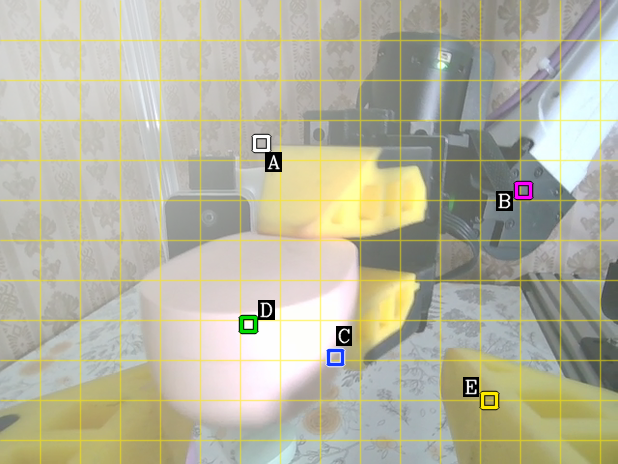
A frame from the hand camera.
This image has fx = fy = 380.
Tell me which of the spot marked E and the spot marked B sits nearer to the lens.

the spot marked E

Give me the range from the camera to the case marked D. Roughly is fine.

6 cm

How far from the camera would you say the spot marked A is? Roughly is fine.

74 cm

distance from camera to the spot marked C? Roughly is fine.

7 cm

